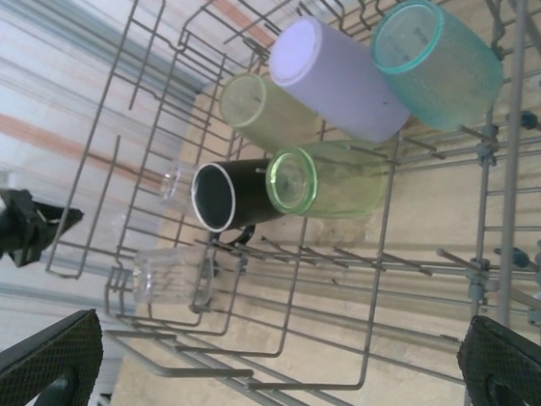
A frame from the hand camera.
Looking at this photo, what's the depth of pixel (x=358, y=202)? [mm] Leave out the unit. 365
Tell me which of pixel (x=104, y=175) and pixel (x=306, y=224) is more distant from the lens. pixel (x=104, y=175)
Nearer to camera: pixel (x=280, y=124), or pixel (x=111, y=111)? pixel (x=280, y=124)
Find the depth of pixel (x=359, y=142). [mm] Leave out the unit. 408
How far into the scene is pixel (x=228, y=235), counting from the camera? [mm] Leave out the unit. 615
